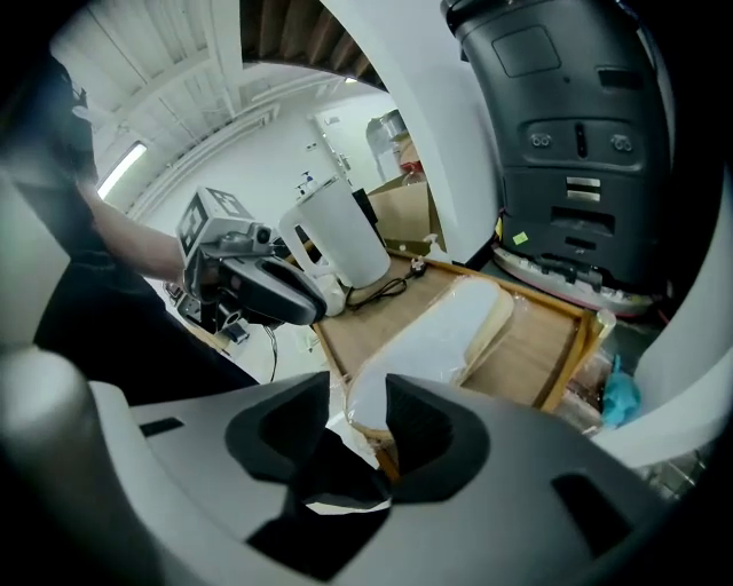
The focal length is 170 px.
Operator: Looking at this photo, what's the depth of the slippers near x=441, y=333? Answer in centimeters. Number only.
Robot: 20.6
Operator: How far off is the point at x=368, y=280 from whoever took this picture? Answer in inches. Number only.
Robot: 17.3
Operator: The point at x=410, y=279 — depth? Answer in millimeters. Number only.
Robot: 368
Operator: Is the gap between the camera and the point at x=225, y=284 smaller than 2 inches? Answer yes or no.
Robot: No.
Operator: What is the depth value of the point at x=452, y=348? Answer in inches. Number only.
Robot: 7.1
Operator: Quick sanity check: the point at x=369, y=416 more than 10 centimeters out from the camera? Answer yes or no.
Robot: Yes.
